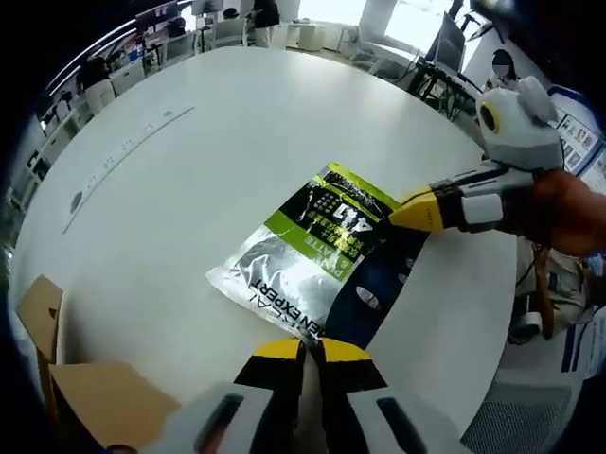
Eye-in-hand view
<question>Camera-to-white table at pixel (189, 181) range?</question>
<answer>16.3 cm</answer>
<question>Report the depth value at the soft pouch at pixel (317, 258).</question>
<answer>14.9 cm</answer>
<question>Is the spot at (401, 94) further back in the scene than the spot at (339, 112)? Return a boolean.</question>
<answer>true</answer>
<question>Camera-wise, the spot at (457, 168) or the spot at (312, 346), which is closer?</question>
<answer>the spot at (312, 346)</answer>
